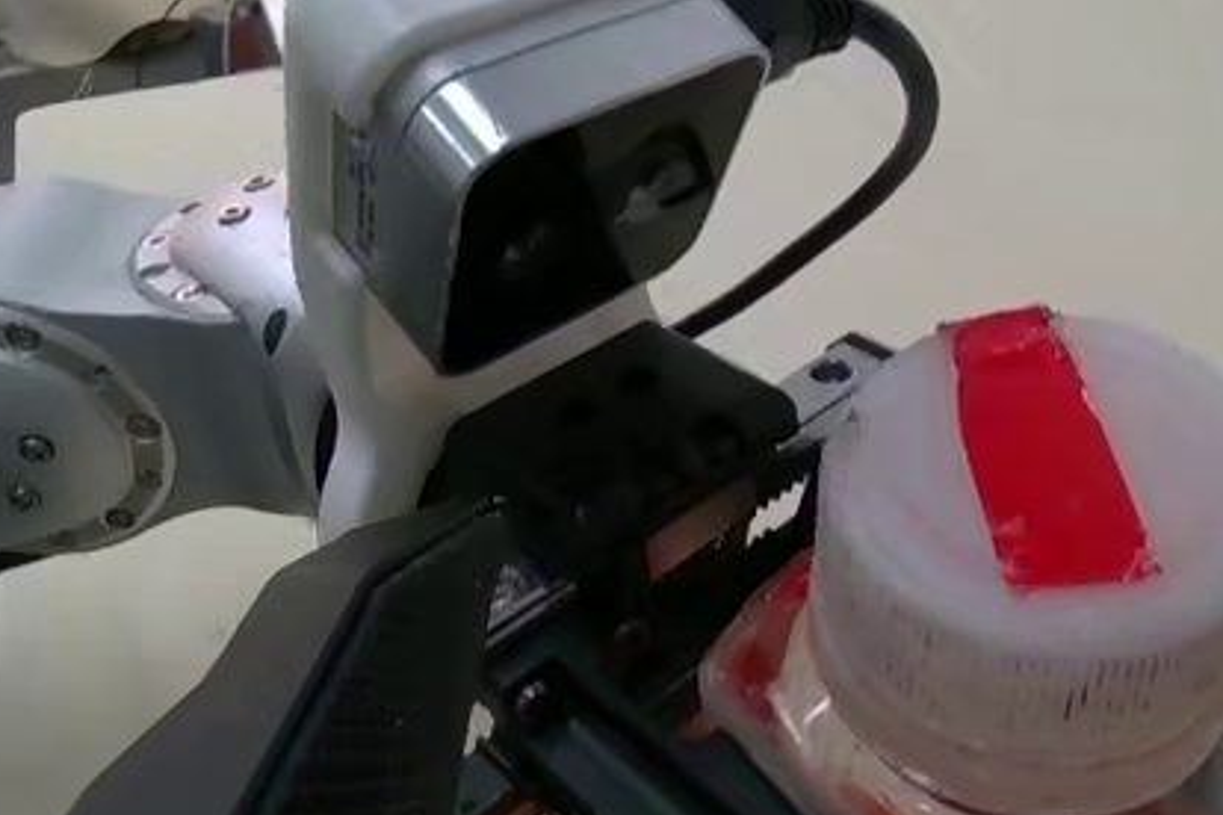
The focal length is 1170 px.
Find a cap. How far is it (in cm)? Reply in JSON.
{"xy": [1056, 512], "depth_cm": 9.6}
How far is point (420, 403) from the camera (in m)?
0.155
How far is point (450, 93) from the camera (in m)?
0.113
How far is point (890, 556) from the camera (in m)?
0.097
